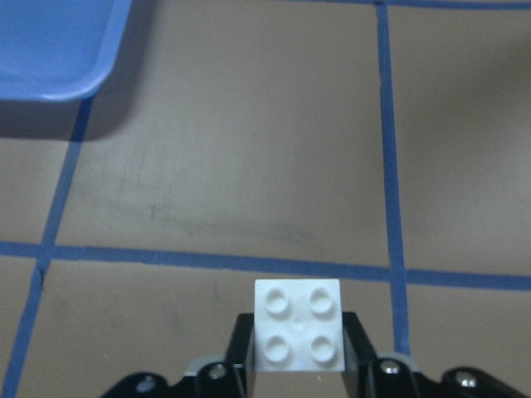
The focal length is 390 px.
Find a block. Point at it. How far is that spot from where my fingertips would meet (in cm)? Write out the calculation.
Where the fingertips would meet: at (295, 337), depth ~ 16.0 cm
Block: at (297, 311), depth ~ 14.8 cm
Ahead = object depth - fingertip depth = 14.8 - 16.0 = -1.2 cm
Right of the fingertips ~ 0.0 cm
Down from the fingertips ~ -1.5 cm
Total distance = sqrt(ahead**2 + right**2 + down**2) = sqrt((-1.2)**2 + 0.0**2 + (-1.5)**2) = 1.9 cm
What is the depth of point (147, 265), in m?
0.259
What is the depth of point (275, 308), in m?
0.148
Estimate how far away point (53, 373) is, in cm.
23.5
